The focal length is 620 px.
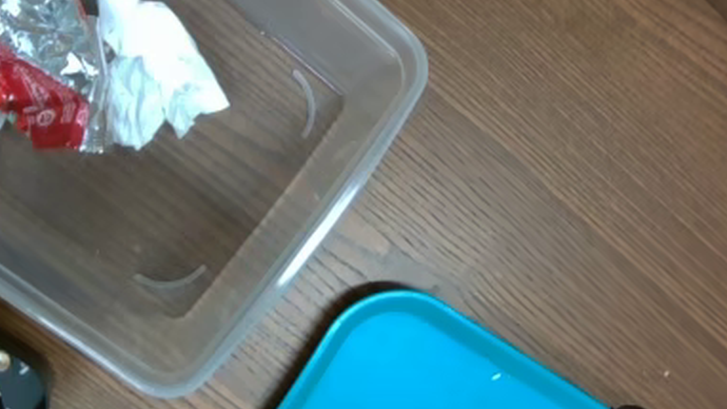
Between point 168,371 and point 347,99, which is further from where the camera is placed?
point 347,99

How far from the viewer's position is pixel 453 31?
37.7 cm

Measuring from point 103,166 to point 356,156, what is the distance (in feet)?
0.49

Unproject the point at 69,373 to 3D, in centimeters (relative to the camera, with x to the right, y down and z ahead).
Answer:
(-15.9, 9.2, 32.0)

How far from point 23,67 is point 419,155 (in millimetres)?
216

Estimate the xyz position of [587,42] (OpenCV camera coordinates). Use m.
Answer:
(0.138, -0.101, 0.399)

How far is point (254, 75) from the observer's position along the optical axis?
1.135ft

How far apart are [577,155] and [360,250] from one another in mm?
150

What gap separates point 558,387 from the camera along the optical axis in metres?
0.38

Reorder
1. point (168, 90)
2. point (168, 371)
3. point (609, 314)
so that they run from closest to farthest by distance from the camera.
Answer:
1. point (168, 371)
2. point (168, 90)
3. point (609, 314)

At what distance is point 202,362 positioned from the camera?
24.8 cm

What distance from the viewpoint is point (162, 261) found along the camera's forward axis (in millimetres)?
333

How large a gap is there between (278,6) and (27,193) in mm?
167

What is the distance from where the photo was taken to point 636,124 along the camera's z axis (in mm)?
407

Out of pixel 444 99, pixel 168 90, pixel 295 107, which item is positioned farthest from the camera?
pixel 444 99

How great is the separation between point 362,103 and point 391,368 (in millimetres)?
154

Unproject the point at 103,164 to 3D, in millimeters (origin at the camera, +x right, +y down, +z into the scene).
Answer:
(-141, -22, 325)

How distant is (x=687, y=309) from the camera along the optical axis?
0.42m

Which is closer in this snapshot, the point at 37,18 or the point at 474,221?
the point at 37,18

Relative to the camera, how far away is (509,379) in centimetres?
38.1

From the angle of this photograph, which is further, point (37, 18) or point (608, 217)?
point (608, 217)

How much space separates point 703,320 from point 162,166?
35.5 cm

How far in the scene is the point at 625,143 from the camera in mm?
405
